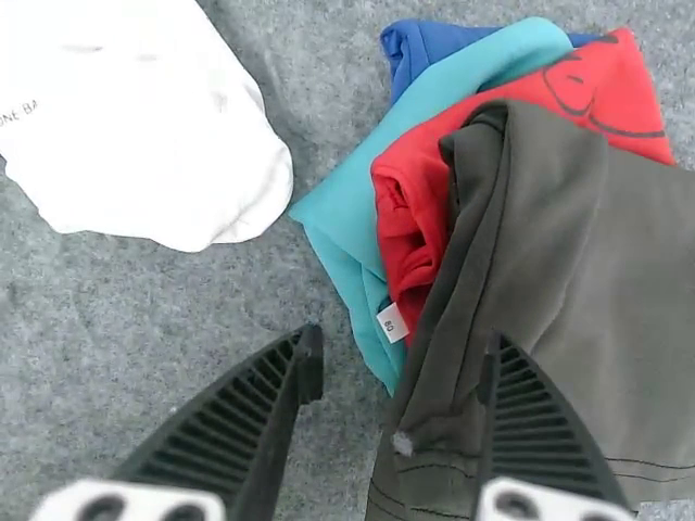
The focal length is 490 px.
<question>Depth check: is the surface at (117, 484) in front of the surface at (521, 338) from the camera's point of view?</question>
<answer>Yes</answer>
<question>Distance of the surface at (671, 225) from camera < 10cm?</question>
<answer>No</answer>
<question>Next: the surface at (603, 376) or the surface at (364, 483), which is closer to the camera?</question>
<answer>The surface at (603, 376)</answer>
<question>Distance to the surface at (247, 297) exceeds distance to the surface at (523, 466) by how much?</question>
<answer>14.8cm</answer>
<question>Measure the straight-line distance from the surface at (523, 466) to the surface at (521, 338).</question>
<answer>7.8cm</answer>
